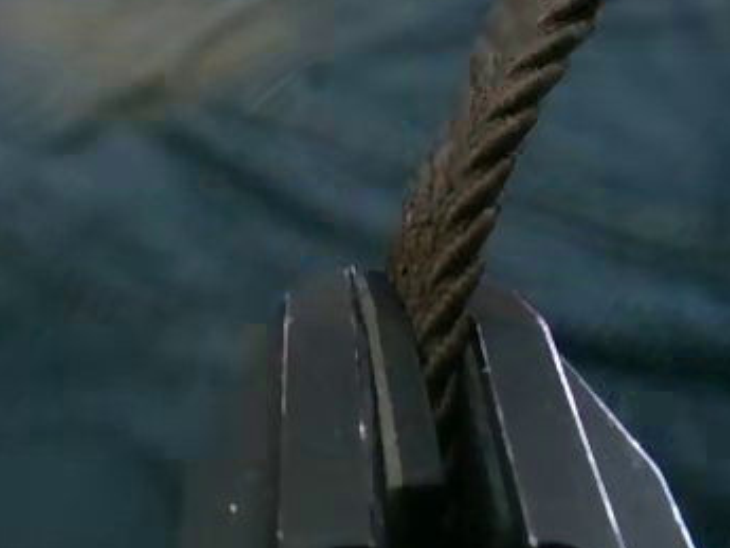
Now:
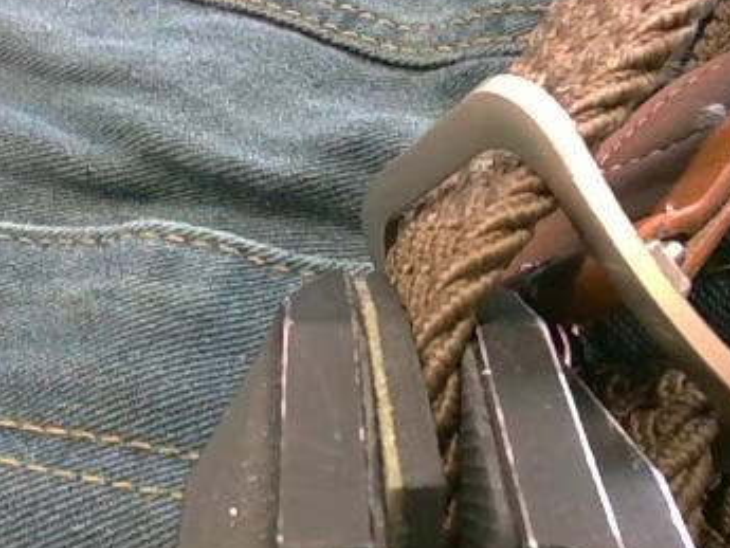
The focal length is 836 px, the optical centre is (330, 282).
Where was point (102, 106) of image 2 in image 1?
hidden
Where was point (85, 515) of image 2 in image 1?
out of view
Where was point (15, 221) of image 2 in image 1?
hidden
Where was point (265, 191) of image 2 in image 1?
[573, 346]
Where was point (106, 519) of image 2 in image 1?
out of view
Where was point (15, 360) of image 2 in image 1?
hidden
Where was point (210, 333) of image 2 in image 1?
hidden
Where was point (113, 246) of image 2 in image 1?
hidden
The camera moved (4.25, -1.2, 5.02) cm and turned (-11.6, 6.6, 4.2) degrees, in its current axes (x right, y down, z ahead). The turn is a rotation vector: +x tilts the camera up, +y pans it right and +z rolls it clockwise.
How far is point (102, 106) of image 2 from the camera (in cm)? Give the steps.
In image 1: hidden, so can't triangulate
Estimated depth ≈ 15.2 cm
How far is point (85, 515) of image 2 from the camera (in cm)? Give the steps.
In image 1: out of view, so can't triangulate
Estimated depth ≈ 10.7 cm
